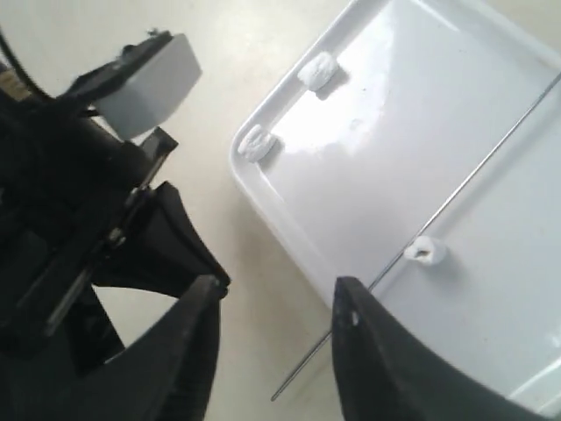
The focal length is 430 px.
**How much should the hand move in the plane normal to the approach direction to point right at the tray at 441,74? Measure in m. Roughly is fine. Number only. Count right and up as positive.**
(0.11, 0.04)

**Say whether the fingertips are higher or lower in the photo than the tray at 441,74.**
lower

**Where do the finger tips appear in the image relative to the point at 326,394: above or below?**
above

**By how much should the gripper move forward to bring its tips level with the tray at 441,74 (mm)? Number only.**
182

